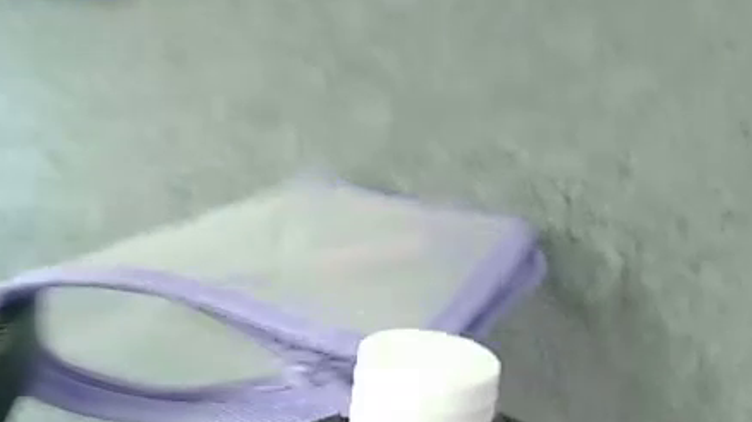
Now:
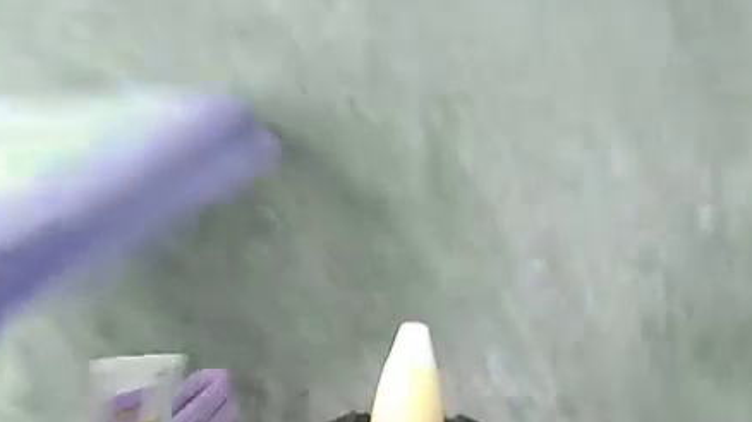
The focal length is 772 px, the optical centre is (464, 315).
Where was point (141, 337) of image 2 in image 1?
hidden
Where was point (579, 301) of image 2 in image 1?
[723, 395]
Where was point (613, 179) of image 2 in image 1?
out of view
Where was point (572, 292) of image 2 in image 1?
[718, 388]
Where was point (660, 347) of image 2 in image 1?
out of view
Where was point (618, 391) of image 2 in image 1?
out of view
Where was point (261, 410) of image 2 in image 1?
out of view
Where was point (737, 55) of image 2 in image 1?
out of view
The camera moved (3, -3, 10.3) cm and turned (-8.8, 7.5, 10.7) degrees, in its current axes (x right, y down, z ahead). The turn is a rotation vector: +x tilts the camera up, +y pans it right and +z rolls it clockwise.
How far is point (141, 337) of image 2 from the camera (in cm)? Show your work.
Same point in image 1: hidden, so can't triangulate
Estimated depth ≈ 26.3 cm
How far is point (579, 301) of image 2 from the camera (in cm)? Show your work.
Same point in image 1: (723, 395)
Lens distortion: small
Corrected for the turn = (723, 395) rotated by (8.8, -7.5, -10.7) degrees = (614, 237)
Parallax in y = 237 − 301 = -64 px
Pixels from centre = 237 − 315 = -78 px
Depth = (focal length × move down − pixels from centre × move ahead) ÷ parallax = (772 × (-3) − (-78) × 10.3) ÷ (-64) = (-2316 − (-803.4)) ÷ (-64) = -1512.6 ÷ (-64) = 23.6 cm
